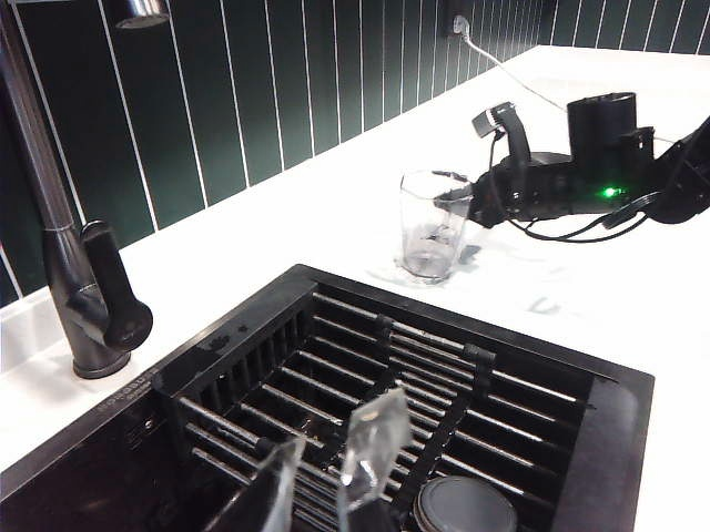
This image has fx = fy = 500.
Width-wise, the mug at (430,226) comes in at 70 mm.
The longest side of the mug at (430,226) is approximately 124 mm.
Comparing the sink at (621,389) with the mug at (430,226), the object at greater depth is the mug.
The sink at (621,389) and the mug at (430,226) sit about 237 mm from each other.
